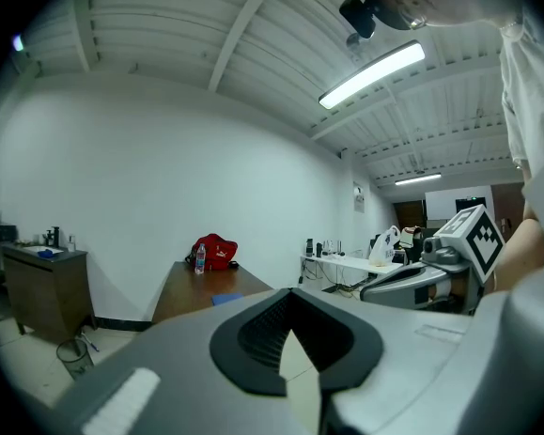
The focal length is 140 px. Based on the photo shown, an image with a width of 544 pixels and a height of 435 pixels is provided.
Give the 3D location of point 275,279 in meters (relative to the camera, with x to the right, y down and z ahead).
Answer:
(0.039, 0.780, 1.691)

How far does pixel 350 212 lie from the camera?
2394mm

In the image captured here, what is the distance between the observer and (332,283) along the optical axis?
2.17 meters

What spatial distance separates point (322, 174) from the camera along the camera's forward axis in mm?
2330

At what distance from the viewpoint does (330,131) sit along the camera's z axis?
1.99 m

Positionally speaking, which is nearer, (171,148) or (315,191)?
(171,148)

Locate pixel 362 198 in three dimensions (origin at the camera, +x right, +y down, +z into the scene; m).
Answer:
(1.914, -0.417, 2.674)

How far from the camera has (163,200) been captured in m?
1.15

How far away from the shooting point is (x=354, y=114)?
5.000 feet

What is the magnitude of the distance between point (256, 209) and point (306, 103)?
1707 mm

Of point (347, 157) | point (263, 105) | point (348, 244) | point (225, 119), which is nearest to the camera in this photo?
point (225, 119)

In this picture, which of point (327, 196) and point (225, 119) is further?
point (327, 196)

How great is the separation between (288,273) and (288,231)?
1.875ft

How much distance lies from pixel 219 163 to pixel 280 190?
808 millimetres

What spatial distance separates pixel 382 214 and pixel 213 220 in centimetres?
496.8

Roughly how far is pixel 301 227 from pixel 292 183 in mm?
636

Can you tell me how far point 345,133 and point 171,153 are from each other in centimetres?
270.6

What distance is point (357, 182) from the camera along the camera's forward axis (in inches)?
102.68

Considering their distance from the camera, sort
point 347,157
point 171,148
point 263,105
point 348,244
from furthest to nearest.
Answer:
point 347,157 > point 348,244 > point 263,105 > point 171,148

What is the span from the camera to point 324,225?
225.0 cm

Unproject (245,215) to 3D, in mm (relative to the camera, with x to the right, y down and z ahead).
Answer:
(-291, -22, 1562)

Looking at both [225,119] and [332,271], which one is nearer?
[225,119]

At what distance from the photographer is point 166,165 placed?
45.94 inches
